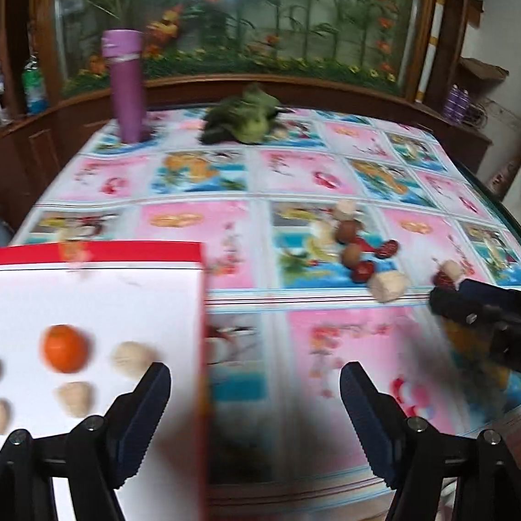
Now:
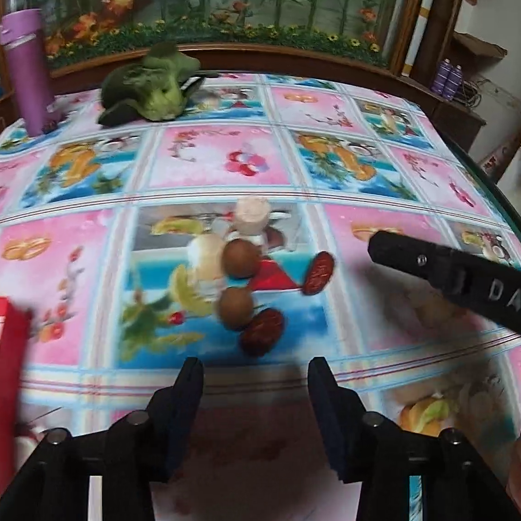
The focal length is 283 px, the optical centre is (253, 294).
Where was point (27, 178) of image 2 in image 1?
[146, 174]
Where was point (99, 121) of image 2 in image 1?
[201, 138]
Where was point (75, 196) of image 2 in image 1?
[208, 189]
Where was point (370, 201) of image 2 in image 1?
[407, 207]
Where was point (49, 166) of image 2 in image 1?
[166, 167]
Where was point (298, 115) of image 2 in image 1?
[347, 146]
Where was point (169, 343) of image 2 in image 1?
[313, 275]
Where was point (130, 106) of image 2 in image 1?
[227, 129]
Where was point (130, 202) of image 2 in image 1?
[258, 197]
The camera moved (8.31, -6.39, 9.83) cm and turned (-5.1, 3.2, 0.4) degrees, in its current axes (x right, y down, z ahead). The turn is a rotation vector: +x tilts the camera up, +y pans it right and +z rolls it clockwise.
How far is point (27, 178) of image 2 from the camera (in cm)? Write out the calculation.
Match in image 1: (146, 174)
Lens distortion: too large to triangulate
Estimated depth ≈ 21.3 cm
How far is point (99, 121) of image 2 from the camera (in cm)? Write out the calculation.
Match in image 1: (201, 138)
Lens distortion: too large to triangulate
Estimated depth ≈ 25.2 cm
